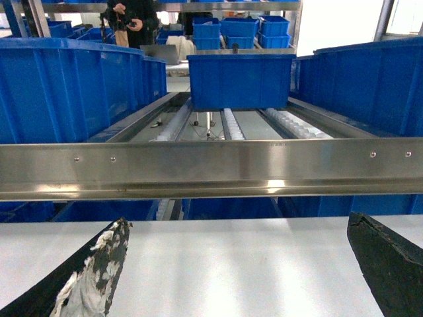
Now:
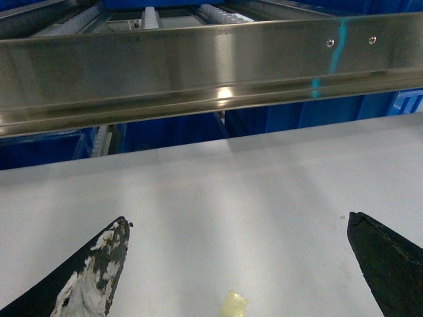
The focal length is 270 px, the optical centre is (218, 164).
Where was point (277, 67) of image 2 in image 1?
[331, 168]
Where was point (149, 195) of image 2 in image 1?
[223, 255]
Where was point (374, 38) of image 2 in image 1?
[409, 153]
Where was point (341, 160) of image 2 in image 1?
hidden
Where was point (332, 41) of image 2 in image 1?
[374, 154]
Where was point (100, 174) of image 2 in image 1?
[186, 234]
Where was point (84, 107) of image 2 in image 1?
[190, 184]
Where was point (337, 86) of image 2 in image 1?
[381, 186]
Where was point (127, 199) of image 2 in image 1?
[207, 256]
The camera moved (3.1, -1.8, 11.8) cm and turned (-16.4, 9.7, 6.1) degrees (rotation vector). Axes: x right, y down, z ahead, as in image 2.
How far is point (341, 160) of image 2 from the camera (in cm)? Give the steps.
In image 1: hidden, so can't triangulate
Depth ~ 40.5 cm
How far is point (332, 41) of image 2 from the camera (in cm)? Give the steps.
In image 1: (374, 154)
Lens distortion: small
Corrected for the turn = (374, 154) rotated by (16.4, -9.7, -6.1) degrees = (319, 63)
Shift in y = 63 - 41 = 22 px
Pixels from centre = 63 - 164 = -101 px
Depth = (focal length * move down - pixels from centre * move ahead) / shift = (270 * (-1.8) - (-101) * 11.8) / 22 = (-486 - (-1191.8)) / 22 = 705.8 / 22 = 32.1 cm
